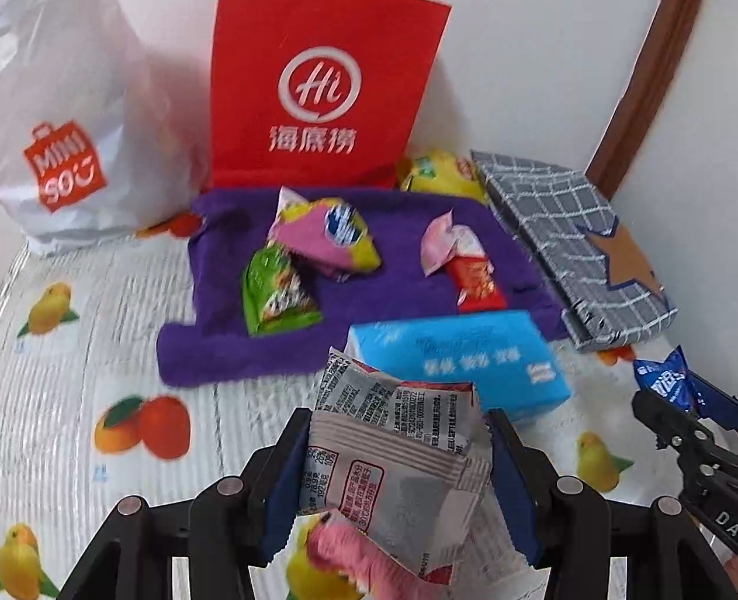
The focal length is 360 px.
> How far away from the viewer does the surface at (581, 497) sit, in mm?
59 millimetres.
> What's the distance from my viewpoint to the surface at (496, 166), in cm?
49.5 centimetres.
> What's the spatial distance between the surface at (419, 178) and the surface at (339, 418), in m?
0.408 metres.
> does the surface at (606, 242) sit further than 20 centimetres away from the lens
Yes.
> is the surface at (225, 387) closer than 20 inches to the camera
Yes.
